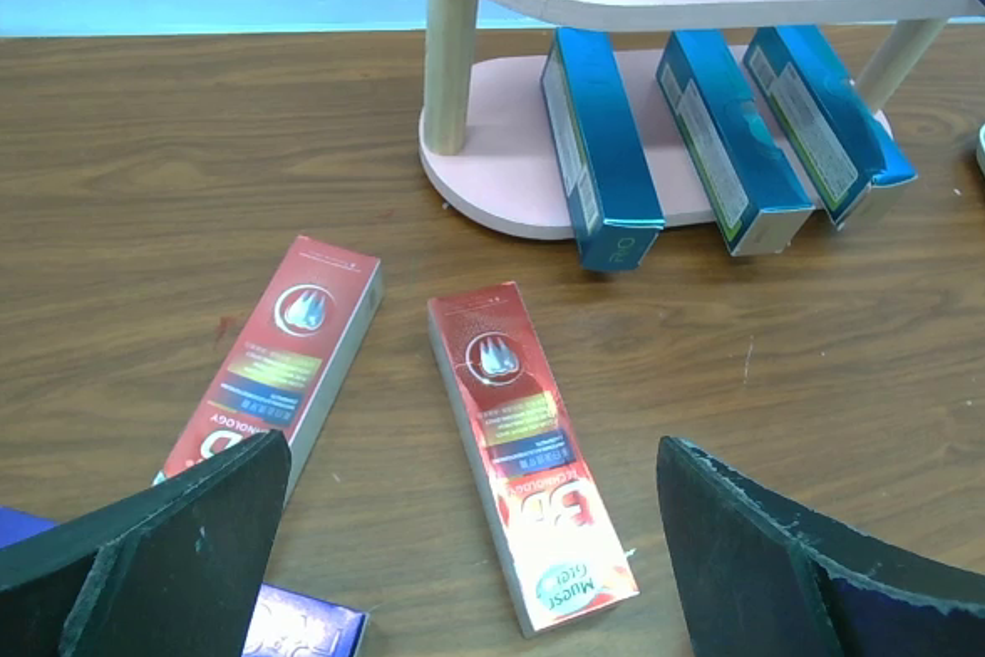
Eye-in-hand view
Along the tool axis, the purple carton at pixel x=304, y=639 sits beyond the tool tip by 1.4 cm.
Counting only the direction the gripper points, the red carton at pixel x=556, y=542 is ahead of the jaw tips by 6.4 cm.
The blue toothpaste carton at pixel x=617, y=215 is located 27.9 cm from the end effector's fingertips.
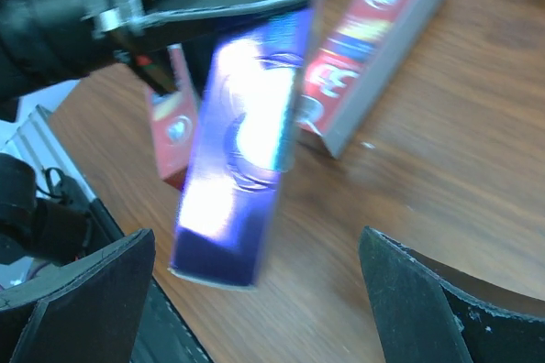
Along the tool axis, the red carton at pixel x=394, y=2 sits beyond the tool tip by 23.9 cm.
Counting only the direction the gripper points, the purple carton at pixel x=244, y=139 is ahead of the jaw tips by 4.0 cm.
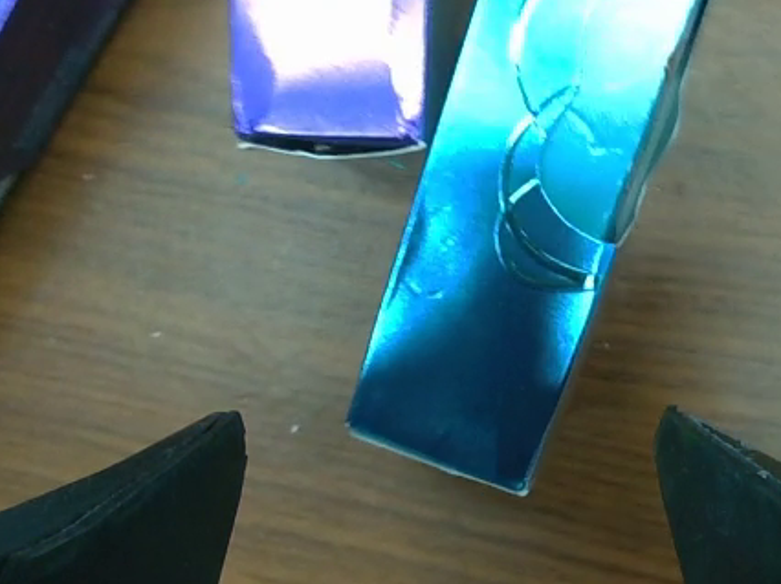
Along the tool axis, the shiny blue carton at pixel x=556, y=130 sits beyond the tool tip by 3.1 cm.
